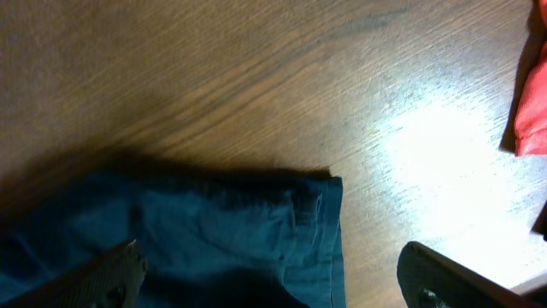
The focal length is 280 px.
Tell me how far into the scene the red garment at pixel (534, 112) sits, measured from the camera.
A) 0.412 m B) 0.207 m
B
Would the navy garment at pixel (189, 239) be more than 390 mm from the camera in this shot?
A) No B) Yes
A
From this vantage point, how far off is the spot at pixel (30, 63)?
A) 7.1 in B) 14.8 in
A
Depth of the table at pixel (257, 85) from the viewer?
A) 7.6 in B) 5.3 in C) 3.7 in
A
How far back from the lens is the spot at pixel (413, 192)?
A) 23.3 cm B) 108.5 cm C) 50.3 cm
A
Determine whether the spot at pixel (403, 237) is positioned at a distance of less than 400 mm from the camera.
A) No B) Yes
B
